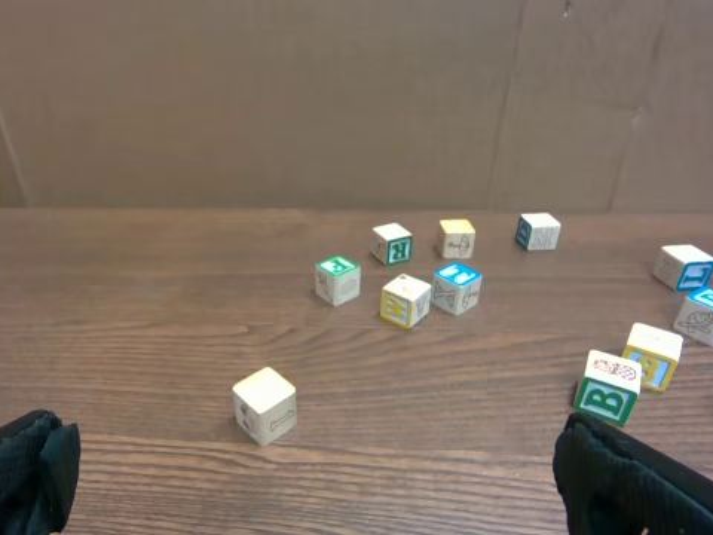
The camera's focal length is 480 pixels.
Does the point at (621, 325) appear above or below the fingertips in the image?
Above.
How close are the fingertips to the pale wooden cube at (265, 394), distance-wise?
20.7 centimeters.
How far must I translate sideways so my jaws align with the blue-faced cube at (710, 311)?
Right by 31.1 centimeters.
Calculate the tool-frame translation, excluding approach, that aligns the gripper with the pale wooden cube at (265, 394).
Left by 2.0 centimeters, then down by 12.8 centimeters.
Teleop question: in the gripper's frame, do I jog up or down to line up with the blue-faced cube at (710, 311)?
Down.
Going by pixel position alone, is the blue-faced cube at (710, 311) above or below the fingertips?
Above.
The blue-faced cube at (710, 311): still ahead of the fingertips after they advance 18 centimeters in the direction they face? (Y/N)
Y.
